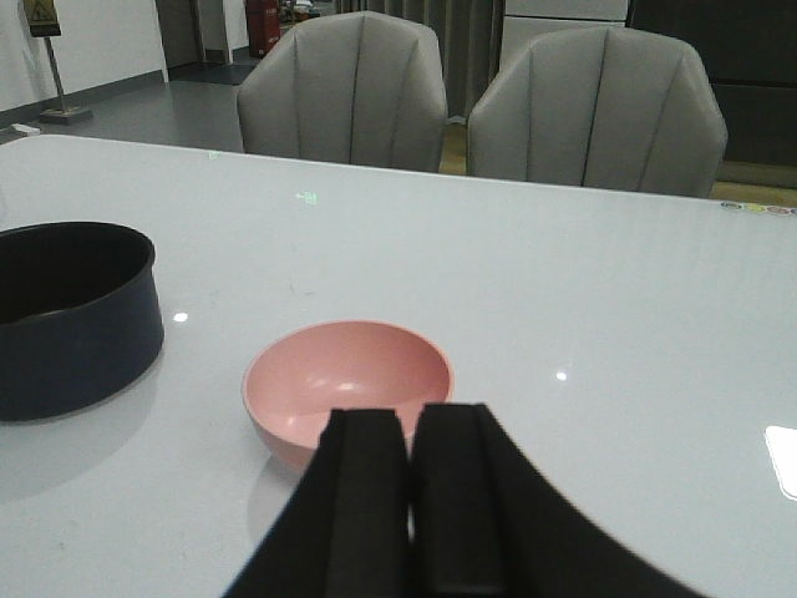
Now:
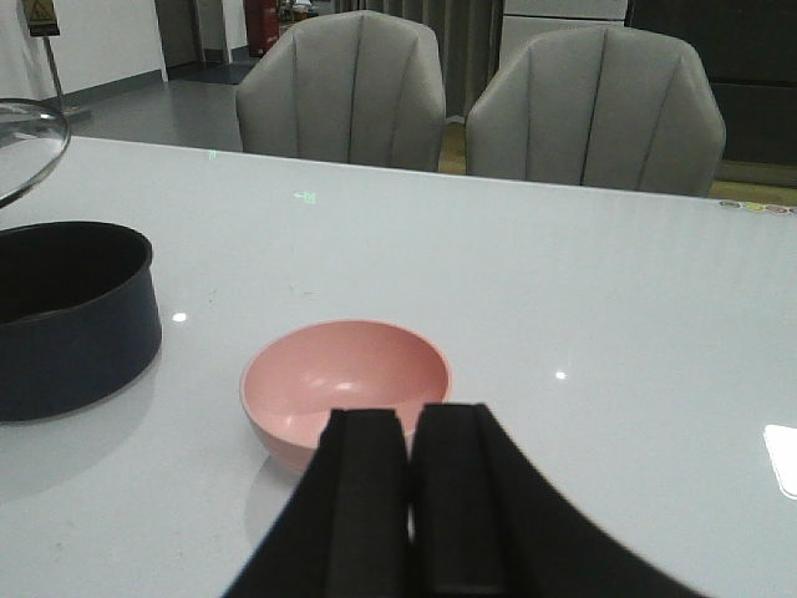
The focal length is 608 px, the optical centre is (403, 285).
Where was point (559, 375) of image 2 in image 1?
[560, 376]
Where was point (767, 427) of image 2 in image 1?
[768, 428]
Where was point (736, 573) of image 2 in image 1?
[737, 574]
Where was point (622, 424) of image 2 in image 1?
[623, 425]
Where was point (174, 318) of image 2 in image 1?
[176, 318]
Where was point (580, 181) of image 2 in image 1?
[581, 182]
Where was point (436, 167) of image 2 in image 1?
[437, 168]
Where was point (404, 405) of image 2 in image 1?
[405, 405]
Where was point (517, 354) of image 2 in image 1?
[518, 355]
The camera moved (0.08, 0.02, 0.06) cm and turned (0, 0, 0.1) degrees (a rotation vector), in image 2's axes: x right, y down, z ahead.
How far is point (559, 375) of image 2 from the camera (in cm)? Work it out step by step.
In image 1: (560, 376)
Lens distortion: small
Without the rotation = (560, 376) rotated by (0, 0, -0.1) degrees = (560, 376)
Shift in x = 560 - 559 = 1 px, too small to triangulate
Depth ≈ 48.5 cm
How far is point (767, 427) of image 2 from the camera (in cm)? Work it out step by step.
In image 1: (768, 428)
Lens distortion: small
Without the rotation = (768, 428) rotated by (0, 0, -0.1) degrees = (768, 427)
Shift in x = 768 - 767 = 1 px, too small to triangulate
Depth ≈ 43.3 cm
